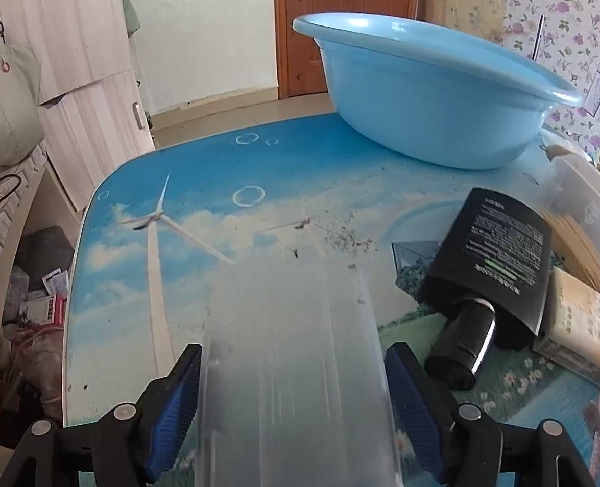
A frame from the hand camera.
* **range the flat translucent plastic box at (298,426) to the blue basin at (421,94) (centimetres):** 18.5
* **distance from camera to the picture-printed table at (201,211) (centimetres):** 18.8
* **farther from viewpoint the blue basin at (421,94) vs the flat translucent plastic box at (298,426):** blue basin
